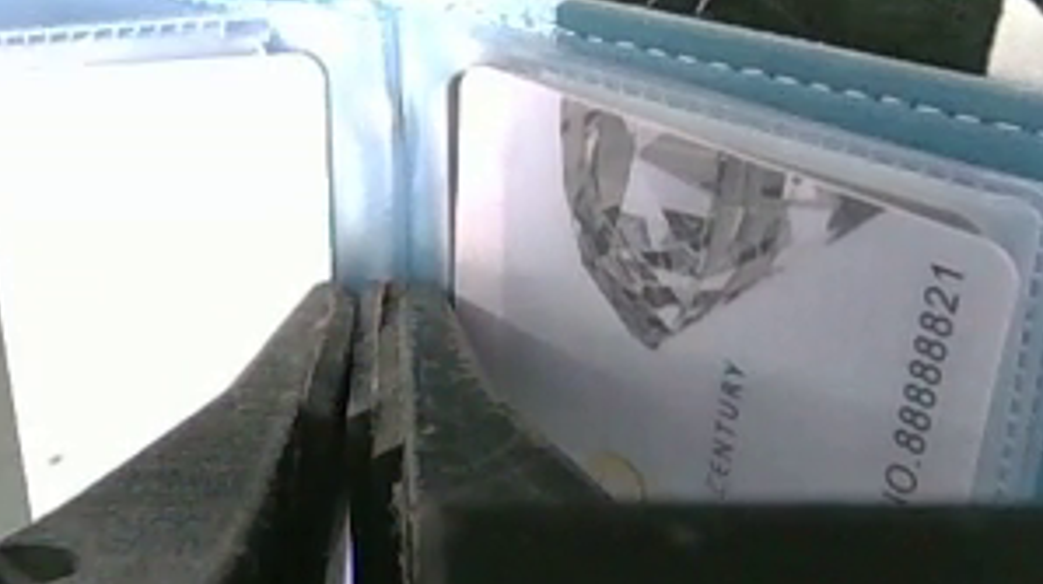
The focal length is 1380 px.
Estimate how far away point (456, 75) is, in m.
0.13
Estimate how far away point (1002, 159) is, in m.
0.11
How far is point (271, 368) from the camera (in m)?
0.12
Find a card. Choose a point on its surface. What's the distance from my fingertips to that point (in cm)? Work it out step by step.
Where the fingertips would meet: pixel (361, 305), depth ≈ 14.9 cm
Card: pixel (719, 319), depth ≈ 11.8 cm
Ahead = object depth − fingertip depth = 11.8 − 14.9 = -3.1 cm
Right of the fingertips ≈ 3.2 cm
Down from the fingertips ≈ -0.2 cm
Total distance = √(ahead² + right² + down²) = √((-3.1)² + 3.2² + (-0.2)²) = 4.5 cm
